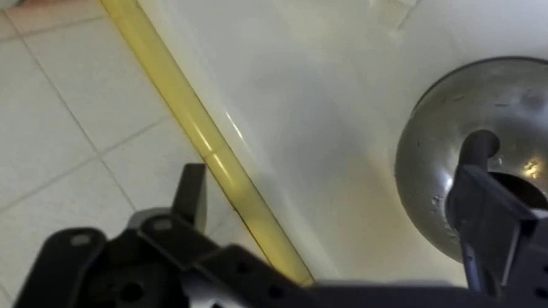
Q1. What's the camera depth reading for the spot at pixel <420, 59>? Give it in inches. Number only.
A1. 18.5

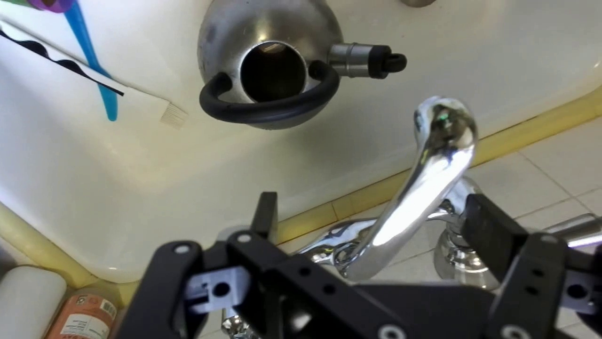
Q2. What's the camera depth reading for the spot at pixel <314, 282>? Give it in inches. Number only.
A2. 3.4

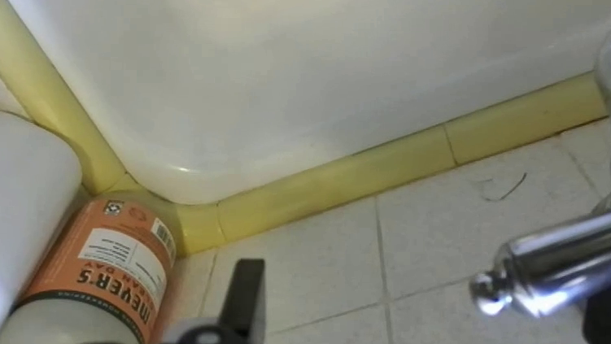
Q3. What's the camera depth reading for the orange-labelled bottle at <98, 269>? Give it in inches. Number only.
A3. 11.7

